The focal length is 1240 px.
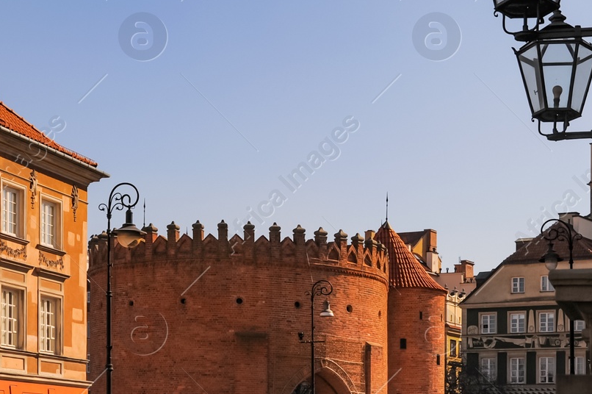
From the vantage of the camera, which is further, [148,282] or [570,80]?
[148,282]

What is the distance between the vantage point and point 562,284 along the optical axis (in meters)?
5.21

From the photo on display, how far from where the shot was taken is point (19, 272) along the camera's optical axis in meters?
35.8

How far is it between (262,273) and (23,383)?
23821mm

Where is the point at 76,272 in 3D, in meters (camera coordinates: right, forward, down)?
(-6.94, 39.21, 2.37)

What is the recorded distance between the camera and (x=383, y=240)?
7030 cm

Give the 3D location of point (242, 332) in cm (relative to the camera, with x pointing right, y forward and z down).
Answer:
(-250, 5762, 627)

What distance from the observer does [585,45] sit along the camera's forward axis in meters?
7.51

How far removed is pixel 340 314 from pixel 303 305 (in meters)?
2.16

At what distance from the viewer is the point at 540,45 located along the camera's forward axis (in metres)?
7.38

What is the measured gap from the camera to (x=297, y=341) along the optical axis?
5870 cm

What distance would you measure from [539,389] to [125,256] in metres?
31.0

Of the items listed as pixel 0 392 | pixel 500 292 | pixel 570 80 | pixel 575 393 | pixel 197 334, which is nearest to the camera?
pixel 575 393

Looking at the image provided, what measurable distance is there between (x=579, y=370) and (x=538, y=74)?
67.8m

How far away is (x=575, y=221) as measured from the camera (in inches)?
3117

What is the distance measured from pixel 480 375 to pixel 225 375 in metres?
27.0

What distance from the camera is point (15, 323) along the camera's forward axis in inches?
1405

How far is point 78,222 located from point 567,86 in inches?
1309

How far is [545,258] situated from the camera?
24.0 metres

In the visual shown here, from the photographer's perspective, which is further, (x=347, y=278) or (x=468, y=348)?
(x=468, y=348)

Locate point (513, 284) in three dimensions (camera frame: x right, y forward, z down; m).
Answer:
(13.79, 79.13, 5.53)

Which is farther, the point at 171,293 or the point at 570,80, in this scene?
the point at 171,293

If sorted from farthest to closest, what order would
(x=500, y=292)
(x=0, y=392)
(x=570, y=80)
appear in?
(x=500, y=292) → (x=0, y=392) → (x=570, y=80)
